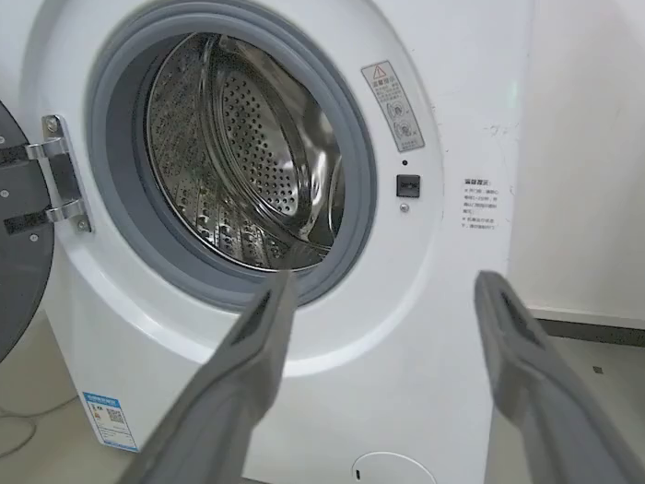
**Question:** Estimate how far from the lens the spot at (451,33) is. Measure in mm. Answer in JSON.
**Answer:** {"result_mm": 348}

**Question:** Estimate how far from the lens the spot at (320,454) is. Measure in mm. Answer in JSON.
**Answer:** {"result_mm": 593}

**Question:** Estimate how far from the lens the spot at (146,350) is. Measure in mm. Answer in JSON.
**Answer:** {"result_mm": 627}

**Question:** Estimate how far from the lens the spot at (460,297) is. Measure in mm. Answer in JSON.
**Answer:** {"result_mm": 430}

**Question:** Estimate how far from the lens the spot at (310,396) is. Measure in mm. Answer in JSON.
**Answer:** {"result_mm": 556}

